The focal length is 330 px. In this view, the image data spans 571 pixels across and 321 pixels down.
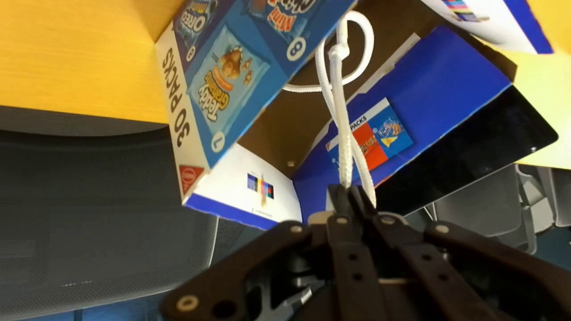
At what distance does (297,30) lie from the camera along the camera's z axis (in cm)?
19.2

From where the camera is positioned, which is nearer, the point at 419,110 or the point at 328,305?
the point at 328,305

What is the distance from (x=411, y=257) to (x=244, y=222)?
0.660 ft

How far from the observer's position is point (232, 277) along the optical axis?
94 mm

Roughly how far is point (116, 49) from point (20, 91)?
0.394ft

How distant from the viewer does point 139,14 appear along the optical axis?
0.354 metres

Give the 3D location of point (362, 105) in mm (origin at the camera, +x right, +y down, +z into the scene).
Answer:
(74, -56, 322)

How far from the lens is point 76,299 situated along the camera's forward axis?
424 mm

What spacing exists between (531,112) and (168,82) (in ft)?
1.572

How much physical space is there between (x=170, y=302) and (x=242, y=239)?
282.5 centimetres

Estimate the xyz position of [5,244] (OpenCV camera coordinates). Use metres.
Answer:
(-0.363, 0.106, 0.423)

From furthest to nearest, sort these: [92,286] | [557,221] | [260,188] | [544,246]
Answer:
[544,246], [557,221], [92,286], [260,188]

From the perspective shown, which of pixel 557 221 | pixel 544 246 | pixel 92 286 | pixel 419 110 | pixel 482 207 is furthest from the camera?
pixel 544 246

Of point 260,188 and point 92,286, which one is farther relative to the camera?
point 92,286

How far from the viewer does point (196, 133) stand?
0.247 metres

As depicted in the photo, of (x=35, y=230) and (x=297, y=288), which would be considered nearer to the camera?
(x=297, y=288)

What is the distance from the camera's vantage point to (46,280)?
42.1 cm

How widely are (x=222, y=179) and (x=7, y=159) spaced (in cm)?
41.3

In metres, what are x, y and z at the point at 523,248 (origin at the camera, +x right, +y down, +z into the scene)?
(1.129, 0.410, 1.564)

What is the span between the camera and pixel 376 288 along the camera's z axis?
84 millimetres

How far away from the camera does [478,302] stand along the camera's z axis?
77 mm

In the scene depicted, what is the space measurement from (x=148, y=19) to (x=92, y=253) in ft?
1.056

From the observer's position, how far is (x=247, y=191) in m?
0.301
